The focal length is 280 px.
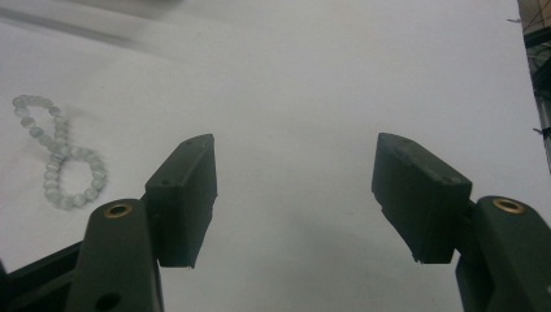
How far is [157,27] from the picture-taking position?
23.0 centimetres

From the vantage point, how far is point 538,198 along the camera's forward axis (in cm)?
15.0

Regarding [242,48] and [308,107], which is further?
[242,48]

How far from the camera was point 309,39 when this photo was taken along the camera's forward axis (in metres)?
0.223

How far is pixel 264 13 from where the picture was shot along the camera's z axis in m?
0.243

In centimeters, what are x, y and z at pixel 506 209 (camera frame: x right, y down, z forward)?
(5.5, 1.3, 6.7)

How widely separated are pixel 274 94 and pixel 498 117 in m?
0.146

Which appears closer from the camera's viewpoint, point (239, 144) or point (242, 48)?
point (239, 144)

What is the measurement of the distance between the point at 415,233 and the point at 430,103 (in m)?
0.139

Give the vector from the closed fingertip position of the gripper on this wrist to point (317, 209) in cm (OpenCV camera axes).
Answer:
(1.3, 2.1, 3.3)

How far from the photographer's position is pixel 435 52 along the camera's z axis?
21.7cm

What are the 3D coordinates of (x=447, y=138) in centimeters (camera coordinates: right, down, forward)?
(10.5, -1.1, 17.2)

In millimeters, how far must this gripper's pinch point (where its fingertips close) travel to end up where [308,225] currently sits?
40

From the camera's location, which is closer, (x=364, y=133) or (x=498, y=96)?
(x=364, y=133)

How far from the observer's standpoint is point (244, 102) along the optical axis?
18.6 cm

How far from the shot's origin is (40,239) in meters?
0.135

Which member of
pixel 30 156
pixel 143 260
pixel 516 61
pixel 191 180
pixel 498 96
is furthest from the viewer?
pixel 516 61

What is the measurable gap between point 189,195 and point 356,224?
0.310 ft

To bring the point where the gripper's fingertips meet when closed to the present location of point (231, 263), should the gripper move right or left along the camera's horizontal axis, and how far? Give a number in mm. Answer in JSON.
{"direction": "left", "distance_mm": 29}

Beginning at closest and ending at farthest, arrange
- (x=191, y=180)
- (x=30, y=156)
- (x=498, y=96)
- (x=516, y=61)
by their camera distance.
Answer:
1. (x=191, y=180)
2. (x=30, y=156)
3. (x=498, y=96)
4. (x=516, y=61)

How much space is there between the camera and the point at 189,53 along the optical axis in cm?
21.3

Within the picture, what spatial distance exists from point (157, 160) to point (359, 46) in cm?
17.0

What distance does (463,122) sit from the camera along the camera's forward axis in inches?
7.04

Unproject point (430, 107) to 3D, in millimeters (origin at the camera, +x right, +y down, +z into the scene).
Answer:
(103, -32, 186)

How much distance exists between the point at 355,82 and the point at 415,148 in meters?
0.121

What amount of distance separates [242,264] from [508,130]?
0.181 m

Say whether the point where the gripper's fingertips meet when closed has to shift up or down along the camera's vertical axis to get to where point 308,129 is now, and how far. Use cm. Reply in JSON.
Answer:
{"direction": "up", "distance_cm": 2.3}
